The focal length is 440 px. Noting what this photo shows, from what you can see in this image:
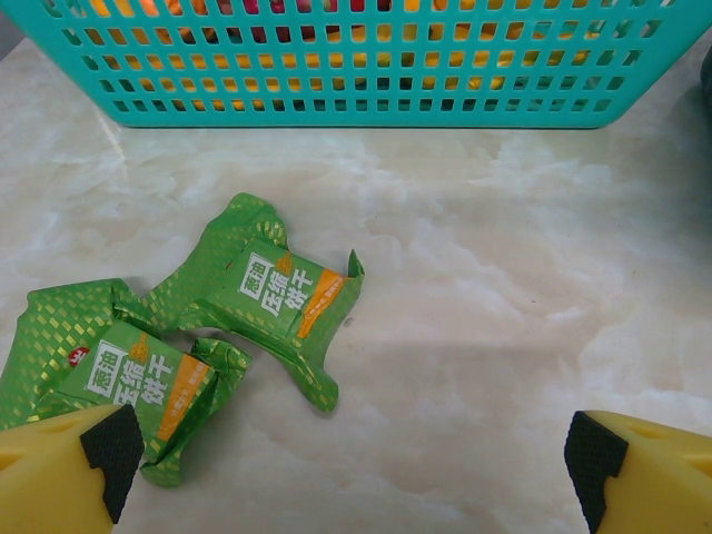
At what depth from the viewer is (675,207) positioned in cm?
19.6

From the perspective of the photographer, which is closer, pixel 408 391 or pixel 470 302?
pixel 408 391

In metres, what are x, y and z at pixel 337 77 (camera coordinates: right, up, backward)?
(-0.005, 0.091, -0.206)

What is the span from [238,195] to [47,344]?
0.095 metres

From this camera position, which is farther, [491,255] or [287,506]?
[491,255]

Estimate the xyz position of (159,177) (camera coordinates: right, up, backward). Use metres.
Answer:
(-0.098, 0.048, -0.226)

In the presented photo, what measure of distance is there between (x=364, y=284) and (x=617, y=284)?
102mm

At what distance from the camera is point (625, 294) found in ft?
0.561

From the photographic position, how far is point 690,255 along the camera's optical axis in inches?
7.10

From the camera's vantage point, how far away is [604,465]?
0.267 ft

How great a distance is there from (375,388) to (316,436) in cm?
2.6

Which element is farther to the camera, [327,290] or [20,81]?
[20,81]

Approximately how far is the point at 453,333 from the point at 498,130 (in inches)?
5.03

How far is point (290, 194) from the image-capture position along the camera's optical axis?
8.42 inches

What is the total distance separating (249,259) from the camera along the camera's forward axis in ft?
0.542

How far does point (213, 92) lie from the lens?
22.0 centimetres

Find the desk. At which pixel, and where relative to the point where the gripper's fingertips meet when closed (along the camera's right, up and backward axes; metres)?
[534, 289], offset (0.073, 0.027, -0.081)

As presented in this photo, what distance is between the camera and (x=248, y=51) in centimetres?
19.4

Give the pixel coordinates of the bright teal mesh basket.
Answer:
[356,67]
